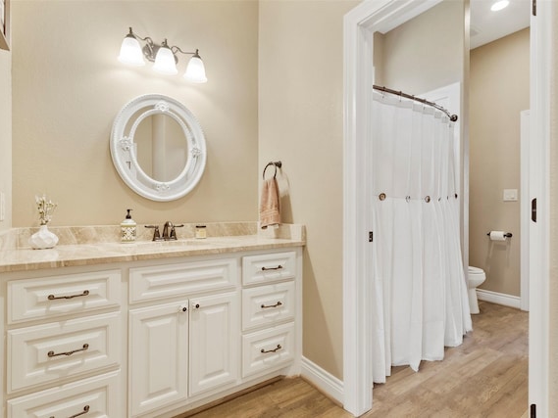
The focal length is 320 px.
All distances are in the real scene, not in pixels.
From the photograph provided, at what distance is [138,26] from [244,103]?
868 millimetres

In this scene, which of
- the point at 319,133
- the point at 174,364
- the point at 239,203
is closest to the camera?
the point at 174,364

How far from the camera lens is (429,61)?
3.10 metres

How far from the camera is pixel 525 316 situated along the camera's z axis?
307 centimetres

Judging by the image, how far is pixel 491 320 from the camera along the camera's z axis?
3007 millimetres

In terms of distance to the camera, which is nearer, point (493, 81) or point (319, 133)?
point (319, 133)

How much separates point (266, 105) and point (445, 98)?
1722 mm

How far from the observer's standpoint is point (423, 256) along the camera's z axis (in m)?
2.36

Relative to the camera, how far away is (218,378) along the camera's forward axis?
1.74m

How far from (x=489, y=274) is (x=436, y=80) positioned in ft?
7.27

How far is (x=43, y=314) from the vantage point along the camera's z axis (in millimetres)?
1288

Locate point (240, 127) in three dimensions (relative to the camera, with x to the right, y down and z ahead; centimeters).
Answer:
(-31, -65, 252)

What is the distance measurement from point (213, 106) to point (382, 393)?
2.24 m

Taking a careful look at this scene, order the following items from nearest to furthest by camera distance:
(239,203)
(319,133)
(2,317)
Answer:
(2,317) < (319,133) < (239,203)

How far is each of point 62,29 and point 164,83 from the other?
0.61 meters

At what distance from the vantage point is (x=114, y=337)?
4.73ft

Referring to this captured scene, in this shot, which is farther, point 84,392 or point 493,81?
point 493,81

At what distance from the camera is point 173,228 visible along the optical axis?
2.13 metres

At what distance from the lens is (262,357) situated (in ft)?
6.28

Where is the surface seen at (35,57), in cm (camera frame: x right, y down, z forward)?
(-137, -86, 178)

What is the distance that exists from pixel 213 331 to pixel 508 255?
3.32m

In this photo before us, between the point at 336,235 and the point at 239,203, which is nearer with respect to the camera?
the point at 336,235

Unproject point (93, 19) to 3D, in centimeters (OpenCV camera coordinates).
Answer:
(-114, -117, 194)
